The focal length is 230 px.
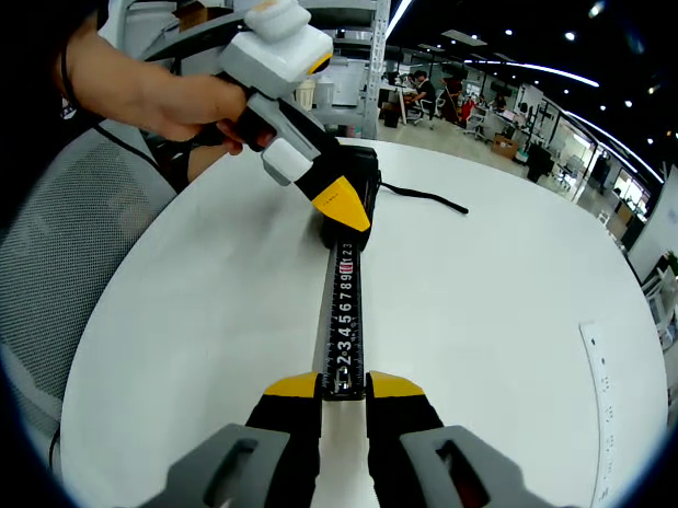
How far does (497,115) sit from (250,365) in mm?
5543

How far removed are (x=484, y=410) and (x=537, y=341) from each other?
97mm

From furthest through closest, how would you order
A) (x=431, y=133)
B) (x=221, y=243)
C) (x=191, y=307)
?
(x=431, y=133) > (x=221, y=243) > (x=191, y=307)

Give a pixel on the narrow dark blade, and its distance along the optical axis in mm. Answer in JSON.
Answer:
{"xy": [344, 307], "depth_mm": 153}

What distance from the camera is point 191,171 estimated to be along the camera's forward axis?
0.777 m

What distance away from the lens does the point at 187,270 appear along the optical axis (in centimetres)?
19.1

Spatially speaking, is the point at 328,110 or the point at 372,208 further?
the point at 328,110

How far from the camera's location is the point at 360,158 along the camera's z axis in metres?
0.183

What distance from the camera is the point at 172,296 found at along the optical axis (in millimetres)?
169

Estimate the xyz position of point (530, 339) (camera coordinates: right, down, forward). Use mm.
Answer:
(179, 78, 150)

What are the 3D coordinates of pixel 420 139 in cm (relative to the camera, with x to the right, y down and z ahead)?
(117.9, -170.8, 298.1)

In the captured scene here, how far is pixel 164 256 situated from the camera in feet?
0.665

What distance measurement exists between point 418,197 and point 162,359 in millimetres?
342

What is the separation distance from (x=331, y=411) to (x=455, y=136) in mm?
4705

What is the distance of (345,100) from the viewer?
0.933 m

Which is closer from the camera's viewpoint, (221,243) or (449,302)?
(449,302)

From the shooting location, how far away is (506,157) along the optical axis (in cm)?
329.5

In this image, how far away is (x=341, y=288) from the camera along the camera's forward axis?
167mm
